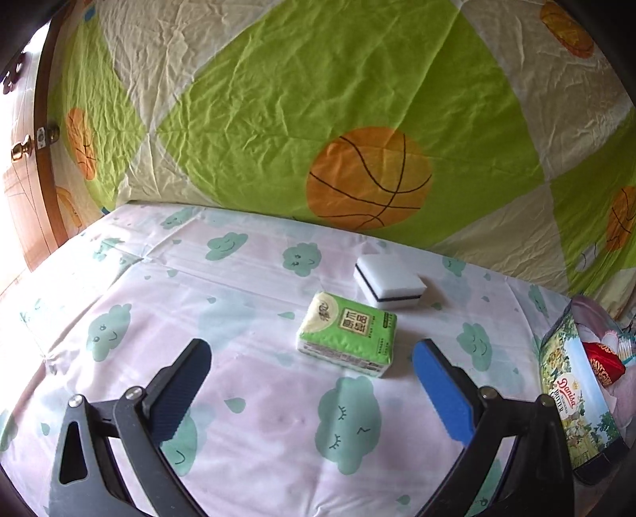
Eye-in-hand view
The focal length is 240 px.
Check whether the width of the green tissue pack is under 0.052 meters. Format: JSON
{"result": false}
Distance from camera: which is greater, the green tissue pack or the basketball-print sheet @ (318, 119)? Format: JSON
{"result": "basketball-print sheet"}
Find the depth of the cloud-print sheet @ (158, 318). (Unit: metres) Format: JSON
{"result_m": 0.181}
